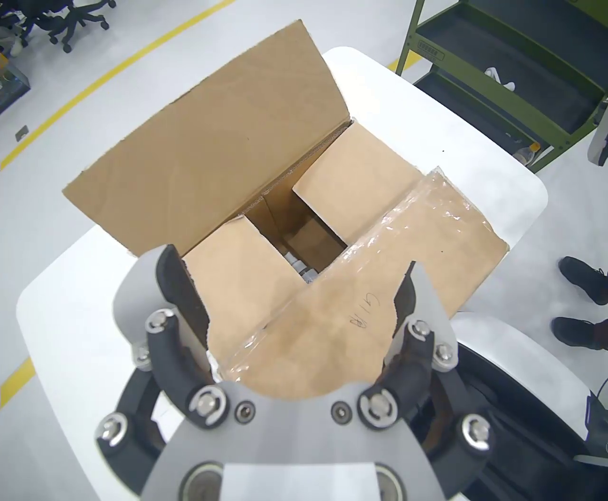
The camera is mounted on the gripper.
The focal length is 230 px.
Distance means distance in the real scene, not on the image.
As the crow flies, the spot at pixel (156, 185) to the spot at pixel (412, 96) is 55.8 cm.
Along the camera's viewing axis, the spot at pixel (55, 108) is 149.0 cm out.
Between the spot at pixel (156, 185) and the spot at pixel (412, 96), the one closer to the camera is the spot at pixel (156, 185).
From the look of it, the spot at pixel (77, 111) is 145.8 cm from the camera.
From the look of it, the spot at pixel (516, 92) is 69.0 cm from the camera.
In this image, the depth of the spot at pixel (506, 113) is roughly 93.4 cm.
